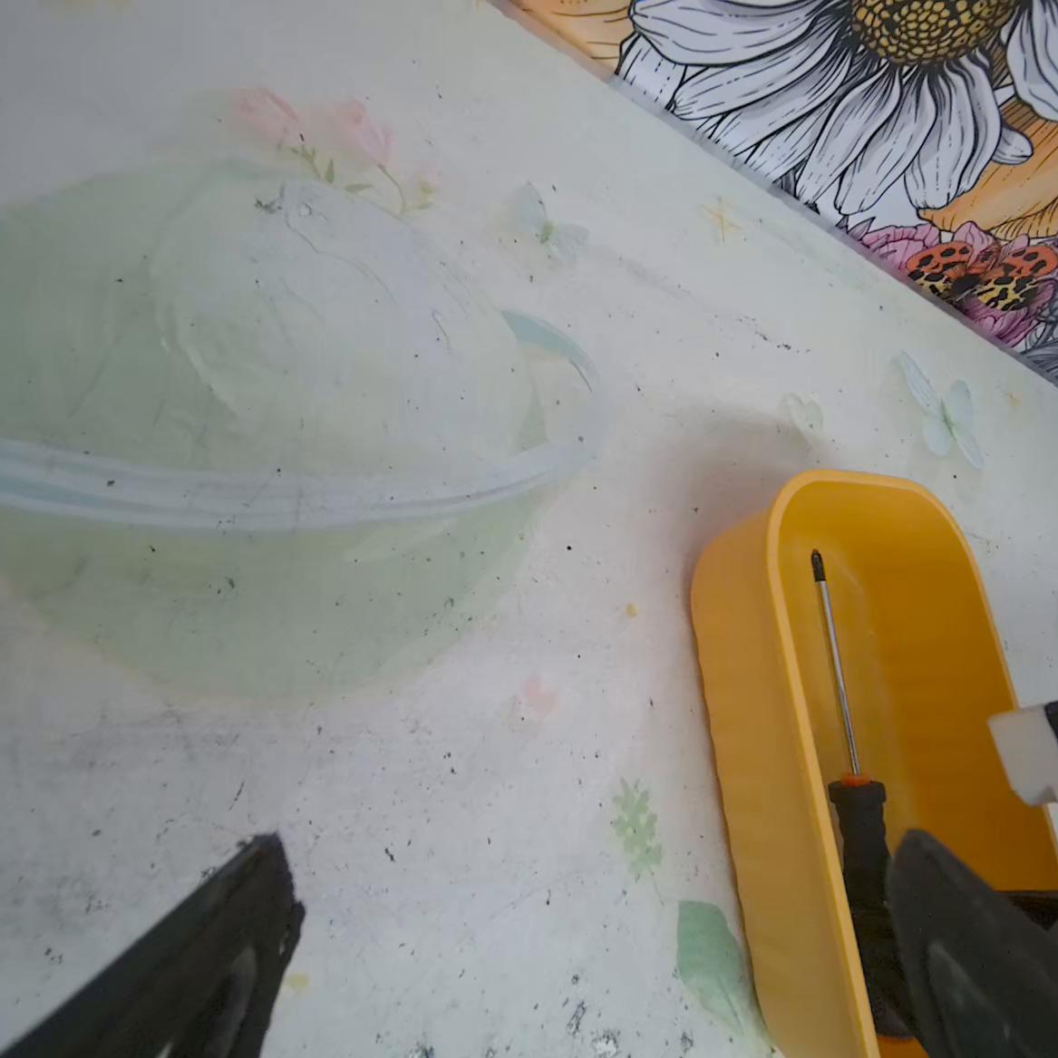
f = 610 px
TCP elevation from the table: 13.8 cm
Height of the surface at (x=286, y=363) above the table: 0.0 cm
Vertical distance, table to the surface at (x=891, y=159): 4.9 cm
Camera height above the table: 22.9 cm
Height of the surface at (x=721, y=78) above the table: 2.3 cm
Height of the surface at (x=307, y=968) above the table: 0.0 cm
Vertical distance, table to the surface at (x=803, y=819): 5.6 cm
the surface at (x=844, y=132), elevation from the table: 4.3 cm
